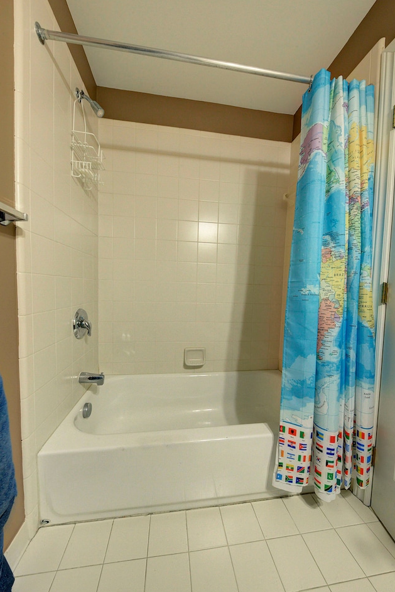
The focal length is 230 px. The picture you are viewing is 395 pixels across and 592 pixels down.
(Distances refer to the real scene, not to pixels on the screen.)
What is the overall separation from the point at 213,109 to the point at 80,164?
110 cm

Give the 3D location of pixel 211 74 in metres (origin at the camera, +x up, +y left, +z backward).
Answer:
(1.39, -0.09, -1.47)

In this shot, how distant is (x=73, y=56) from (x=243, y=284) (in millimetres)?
1664

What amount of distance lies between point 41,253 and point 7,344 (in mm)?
380

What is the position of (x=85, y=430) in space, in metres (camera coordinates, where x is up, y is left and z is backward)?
(-0.77, 0.64, -1.31)

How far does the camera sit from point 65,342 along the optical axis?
3.81ft

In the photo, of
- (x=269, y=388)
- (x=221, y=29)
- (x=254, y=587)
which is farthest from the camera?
(x=269, y=388)

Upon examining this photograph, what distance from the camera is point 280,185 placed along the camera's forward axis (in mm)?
1854

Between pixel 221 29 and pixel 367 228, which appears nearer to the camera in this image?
pixel 367 228

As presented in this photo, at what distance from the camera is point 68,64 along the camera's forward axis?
3.84ft

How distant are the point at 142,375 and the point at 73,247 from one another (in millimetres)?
1019

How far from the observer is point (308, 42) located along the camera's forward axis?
1293 mm

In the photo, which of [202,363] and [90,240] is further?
[202,363]

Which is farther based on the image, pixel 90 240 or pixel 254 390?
pixel 254 390

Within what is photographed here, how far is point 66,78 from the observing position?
1156 millimetres

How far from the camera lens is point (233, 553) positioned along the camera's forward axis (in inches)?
35.7

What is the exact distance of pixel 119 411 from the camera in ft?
5.41

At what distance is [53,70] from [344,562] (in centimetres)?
234

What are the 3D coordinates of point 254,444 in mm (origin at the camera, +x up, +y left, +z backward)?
(-690, -263, -1072)

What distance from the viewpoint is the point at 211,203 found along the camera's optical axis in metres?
1.76

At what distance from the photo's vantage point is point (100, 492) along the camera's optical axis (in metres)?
0.98

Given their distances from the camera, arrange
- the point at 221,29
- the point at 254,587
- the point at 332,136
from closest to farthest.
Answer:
the point at 254,587 < the point at 332,136 < the point at 221,29

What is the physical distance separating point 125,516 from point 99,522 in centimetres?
11
